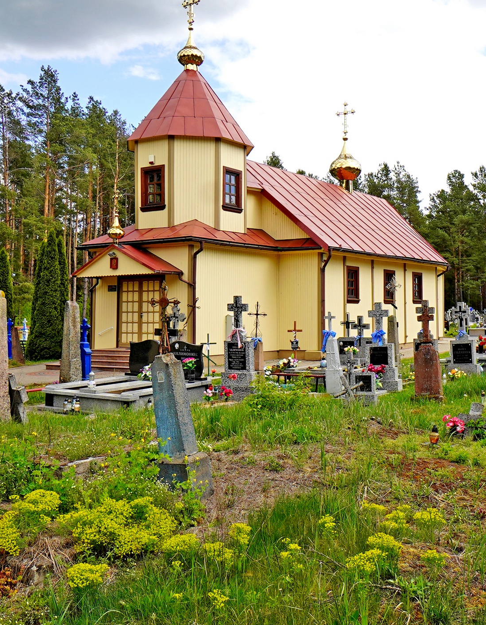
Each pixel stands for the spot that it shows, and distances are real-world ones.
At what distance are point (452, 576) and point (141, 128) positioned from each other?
667 inches

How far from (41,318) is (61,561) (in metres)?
19.1

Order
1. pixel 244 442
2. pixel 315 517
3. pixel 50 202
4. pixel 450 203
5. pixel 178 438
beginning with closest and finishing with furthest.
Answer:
pixel 315 517 → pixel 178 438 → pixel 244 442 → pixel 50 202 → pixel 450 203

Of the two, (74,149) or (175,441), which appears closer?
(175,441)

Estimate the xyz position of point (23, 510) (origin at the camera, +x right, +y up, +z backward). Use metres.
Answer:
(-1.62, -1.45, -4.68)

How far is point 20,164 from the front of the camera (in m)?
35.6

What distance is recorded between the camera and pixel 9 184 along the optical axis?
115 feet

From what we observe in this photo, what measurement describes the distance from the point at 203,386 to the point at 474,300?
46010 millimetres

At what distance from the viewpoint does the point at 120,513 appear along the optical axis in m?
4.54

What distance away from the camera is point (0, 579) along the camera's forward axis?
4.24 metres

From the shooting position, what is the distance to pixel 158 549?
4365 mm

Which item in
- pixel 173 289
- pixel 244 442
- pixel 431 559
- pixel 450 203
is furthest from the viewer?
pixel 450 203

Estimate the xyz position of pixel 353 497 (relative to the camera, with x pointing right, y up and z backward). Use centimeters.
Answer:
(88, -147, -511)

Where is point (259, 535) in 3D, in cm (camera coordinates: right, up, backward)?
(12, -156, -451)

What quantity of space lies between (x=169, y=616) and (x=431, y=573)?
5.12 ft

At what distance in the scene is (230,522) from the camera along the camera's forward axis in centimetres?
490

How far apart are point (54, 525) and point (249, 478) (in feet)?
6.19

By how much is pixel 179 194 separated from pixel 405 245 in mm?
11516

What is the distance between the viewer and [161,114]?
18.7 m

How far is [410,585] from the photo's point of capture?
11.9 feet

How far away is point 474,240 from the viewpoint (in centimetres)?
4950

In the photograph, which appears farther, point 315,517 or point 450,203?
point 450,203

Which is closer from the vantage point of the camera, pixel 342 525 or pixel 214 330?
pixel 342 525
